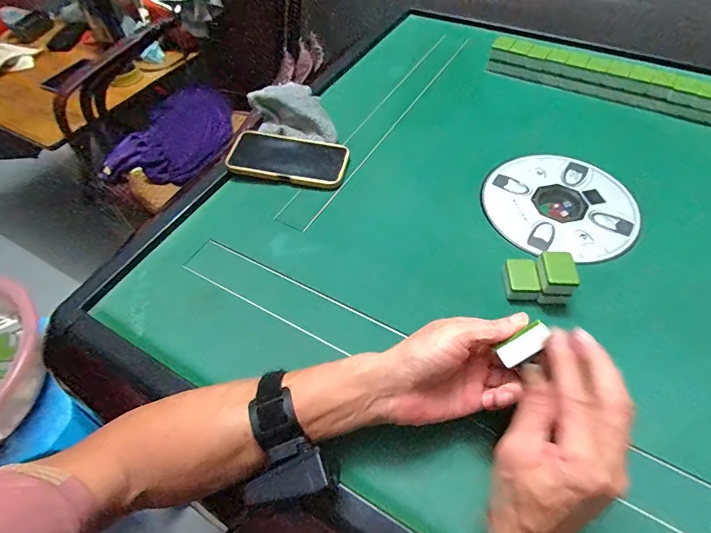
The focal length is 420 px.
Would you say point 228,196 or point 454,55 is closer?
point 228,196

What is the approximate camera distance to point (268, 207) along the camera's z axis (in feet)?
1.895

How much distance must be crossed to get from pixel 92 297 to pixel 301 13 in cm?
78.5

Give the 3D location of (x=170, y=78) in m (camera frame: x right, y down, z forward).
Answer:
(-0.566, -0.574, 1.269)

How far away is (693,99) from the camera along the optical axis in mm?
606

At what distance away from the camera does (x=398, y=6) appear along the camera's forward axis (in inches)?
41.11

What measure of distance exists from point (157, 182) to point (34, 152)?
1.189m

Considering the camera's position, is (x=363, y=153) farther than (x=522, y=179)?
Yes

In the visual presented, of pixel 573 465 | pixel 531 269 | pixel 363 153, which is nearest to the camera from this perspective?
pixel 573 465

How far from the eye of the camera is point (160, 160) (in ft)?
3.413

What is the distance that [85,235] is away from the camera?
200.8 cm

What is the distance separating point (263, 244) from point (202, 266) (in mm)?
82

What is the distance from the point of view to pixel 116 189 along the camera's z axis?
1.052 meters

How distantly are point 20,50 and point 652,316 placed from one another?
1.863 metres

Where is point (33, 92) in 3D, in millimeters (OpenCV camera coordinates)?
(-990, -534, 1277)

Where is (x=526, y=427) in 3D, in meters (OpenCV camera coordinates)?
(0.114, 0.107, 0.277)

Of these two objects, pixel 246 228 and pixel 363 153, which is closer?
pixel 246 228

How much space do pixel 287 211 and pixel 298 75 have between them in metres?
0.464

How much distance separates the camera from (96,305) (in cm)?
49.7

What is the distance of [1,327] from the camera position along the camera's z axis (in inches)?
29.45

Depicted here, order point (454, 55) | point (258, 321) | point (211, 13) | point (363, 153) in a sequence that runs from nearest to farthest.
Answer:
point (258, 321) < point (363, 153) < point (454, 55) < point (211, 13)

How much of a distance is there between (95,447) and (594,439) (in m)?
0.362

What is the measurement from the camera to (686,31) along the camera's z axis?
820 mm
